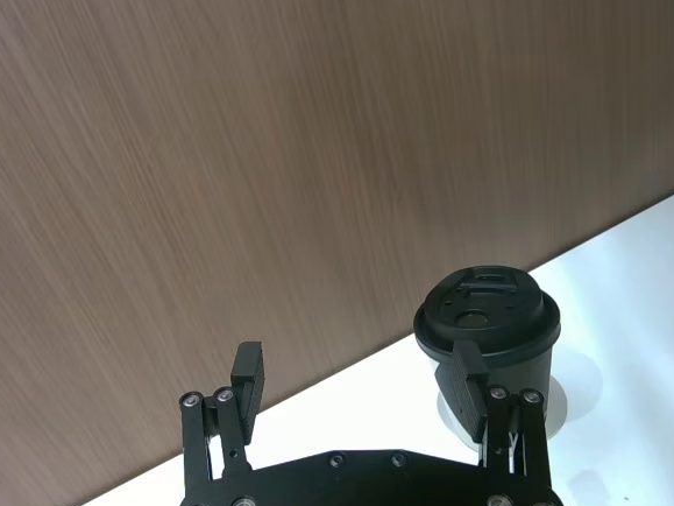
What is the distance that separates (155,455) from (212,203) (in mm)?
222

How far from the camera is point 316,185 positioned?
1.244 feet

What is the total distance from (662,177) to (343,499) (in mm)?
618

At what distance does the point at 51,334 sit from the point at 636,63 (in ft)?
2.003

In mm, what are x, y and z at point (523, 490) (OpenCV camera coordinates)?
(51, 64, 122)

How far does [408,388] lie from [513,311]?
6.28 inches

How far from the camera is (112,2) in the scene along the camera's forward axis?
0.289 metres

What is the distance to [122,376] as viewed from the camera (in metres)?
0.357

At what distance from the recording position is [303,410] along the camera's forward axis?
0.403 metres

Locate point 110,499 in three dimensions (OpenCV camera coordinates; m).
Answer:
(-0.187, 0.203, 0.371)

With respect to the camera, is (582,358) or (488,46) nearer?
(582,358)

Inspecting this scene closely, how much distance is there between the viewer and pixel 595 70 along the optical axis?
0.468 m

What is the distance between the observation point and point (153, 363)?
364mm

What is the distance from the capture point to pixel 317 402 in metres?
0.407

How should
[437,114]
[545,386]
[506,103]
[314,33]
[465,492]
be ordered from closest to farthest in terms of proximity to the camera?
[465,492]
[545,386]
[314,33]
[437,114]
[506,103]

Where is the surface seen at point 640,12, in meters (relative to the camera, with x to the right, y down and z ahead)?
(0.314, -0.248, 0.470)

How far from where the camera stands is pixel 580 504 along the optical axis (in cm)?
26.2

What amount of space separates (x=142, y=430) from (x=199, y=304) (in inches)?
4.66

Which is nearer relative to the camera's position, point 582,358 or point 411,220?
point 582,358

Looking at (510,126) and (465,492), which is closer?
(465,492)

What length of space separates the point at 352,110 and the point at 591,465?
0.999 feet

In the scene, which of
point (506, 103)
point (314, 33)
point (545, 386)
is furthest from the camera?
point (506, 103)

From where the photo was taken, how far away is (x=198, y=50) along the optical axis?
316 mm
